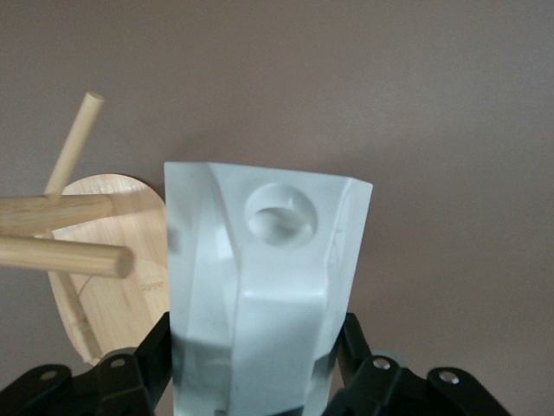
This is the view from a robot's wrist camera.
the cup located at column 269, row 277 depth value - 3.8 inches.
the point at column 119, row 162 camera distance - 14.1 inches.
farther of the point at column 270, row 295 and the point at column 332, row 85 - The point at column 332, row 85.
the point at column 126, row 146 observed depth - 14.1 inches.
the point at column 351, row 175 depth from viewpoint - 16.4 inches.
